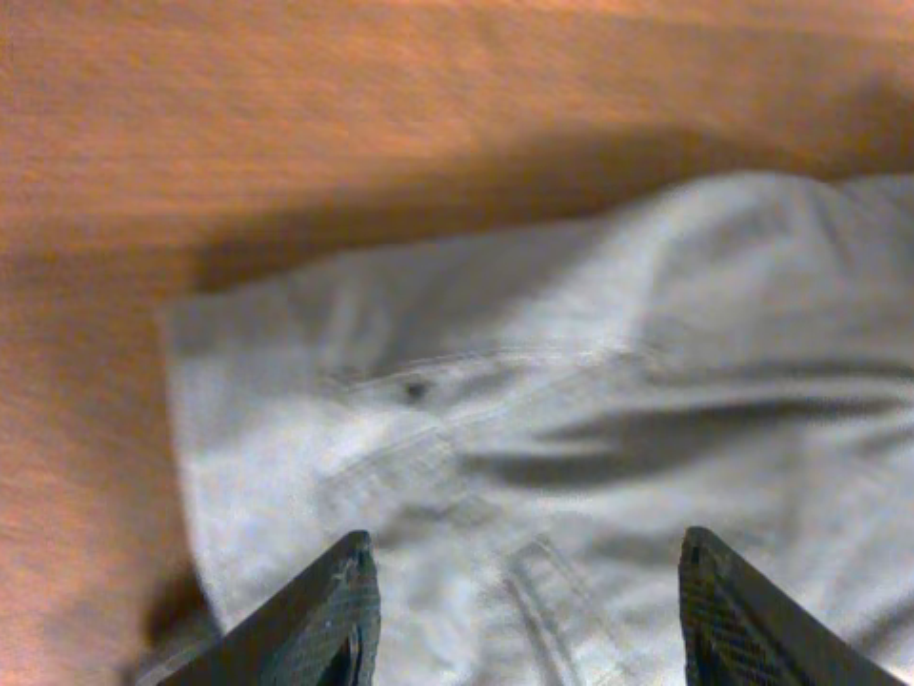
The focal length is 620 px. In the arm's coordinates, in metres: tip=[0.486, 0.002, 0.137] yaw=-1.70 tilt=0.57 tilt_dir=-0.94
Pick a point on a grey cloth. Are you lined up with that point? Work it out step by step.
Grey cloth: at (745, 359)
Where the gripper would land: (379, 424)
Offset right in the image ≈ 0.179 m
Offset up in the image ≈ 0.013 m
Image right, in the arm's axes = (cos(yaw), sin(yaw)) = (cos(-1.70), sin(-1.70)) = (-0.129, -0.992)
Image up, in the arm's axes = (-sin(yaw), cos(yaw)) = (0.992, -0.129)
Move = offset right · image right + offset up · image up = 0.179 · (-0.129, -0.992) + 0.013 · (0.992, -0.129) = (-0.010, -0.179) m
New position = tip + move = (0.486, 0.002) + (-0.010, -0.179) = (0.476, -0.177) m
Distance to move = √((-0.010)² + (-0.179)²) = 0.179 m
Lined up (within 0.02 m)? 0.179 ≥ 0.02, so no
